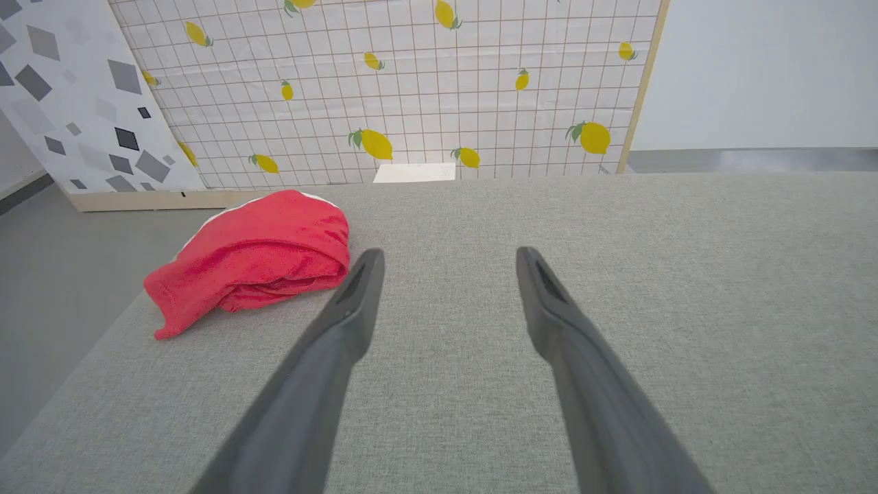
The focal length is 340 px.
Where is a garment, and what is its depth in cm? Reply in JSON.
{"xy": [266, 252], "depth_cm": 26.2}
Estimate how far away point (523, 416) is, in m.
0.20
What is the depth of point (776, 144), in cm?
103.4
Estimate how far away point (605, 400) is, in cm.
6.1
